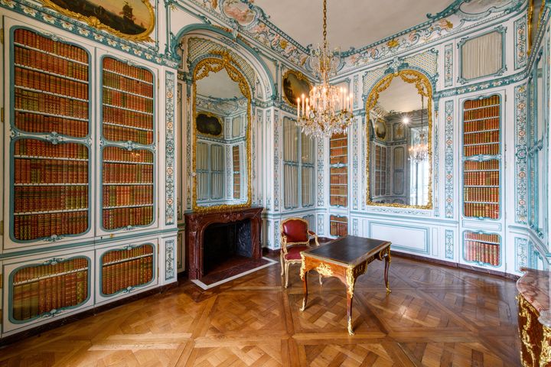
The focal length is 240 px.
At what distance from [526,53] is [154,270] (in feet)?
21.2

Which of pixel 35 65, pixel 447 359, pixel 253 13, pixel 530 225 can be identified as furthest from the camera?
pixel 253 13

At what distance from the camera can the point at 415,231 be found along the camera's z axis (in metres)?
4.77

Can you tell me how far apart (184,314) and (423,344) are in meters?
2.51

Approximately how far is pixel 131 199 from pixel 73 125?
105 cm

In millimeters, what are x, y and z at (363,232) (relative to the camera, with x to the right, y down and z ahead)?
(2029, 1115, 5418)

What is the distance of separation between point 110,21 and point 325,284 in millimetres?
4522

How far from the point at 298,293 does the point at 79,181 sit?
3.02 metres

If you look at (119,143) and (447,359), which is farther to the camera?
(119,143)

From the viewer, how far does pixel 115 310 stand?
2.85 meters

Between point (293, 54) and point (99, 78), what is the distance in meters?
3.94

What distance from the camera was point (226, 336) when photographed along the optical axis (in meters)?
2.36

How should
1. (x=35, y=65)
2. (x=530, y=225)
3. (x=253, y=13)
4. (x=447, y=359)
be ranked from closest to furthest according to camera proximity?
(x=447, y=359)
(x=35, y=65)
(x=530, y=225)
(x=253, y=13)

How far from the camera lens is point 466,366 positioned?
1943 mm

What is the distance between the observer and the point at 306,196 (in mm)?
5832

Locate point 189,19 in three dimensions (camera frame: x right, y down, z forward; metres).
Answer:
(-1.32, -2.52, 3.63)

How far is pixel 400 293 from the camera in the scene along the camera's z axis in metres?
3.22

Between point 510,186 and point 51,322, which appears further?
point 510,186

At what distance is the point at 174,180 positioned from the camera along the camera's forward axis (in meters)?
3.45

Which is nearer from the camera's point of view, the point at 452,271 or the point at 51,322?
the point at 51,322

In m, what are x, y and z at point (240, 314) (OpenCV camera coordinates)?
(-0.41, 1.53, 2.75)

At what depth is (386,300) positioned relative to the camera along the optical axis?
9.96ft

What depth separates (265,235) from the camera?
203 inches
